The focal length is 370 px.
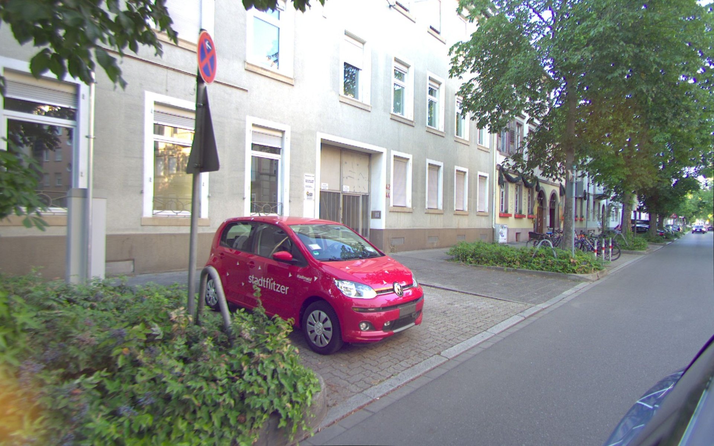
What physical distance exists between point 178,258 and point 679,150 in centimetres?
2947

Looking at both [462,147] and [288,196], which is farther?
[462,147]

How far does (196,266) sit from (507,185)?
2238 cm

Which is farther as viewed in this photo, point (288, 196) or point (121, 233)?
point (288, 196)

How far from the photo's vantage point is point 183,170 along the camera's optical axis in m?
8.77

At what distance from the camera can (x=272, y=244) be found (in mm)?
5511

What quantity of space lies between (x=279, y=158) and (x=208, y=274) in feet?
17.6

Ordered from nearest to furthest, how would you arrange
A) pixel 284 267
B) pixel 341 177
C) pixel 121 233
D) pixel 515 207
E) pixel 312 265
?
pixel 312 265
pixel 284 267
pixel 121 233
pixel 341 177
pixel 515 207

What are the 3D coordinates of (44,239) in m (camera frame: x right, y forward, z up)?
(-5.61, 6.73, -0.36)

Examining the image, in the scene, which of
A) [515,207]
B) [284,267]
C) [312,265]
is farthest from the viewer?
[515,207]

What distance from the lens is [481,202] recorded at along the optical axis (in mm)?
20185

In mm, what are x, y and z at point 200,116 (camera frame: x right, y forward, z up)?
(-1324, 3217, 854)

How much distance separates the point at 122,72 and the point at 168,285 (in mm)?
5754

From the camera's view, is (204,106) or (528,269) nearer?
(204,106)

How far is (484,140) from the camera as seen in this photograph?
2054 centimetres

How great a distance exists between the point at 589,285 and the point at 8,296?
10687 millimetres

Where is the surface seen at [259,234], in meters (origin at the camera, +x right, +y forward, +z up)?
(-1.32, 5.22, -0.22)

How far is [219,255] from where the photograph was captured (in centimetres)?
570

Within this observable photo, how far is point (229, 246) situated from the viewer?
5.55 metres

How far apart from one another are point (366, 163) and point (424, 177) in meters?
3.10

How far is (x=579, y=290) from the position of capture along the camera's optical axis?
324 inches

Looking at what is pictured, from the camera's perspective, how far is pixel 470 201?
61.9 feet

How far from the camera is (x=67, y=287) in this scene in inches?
164
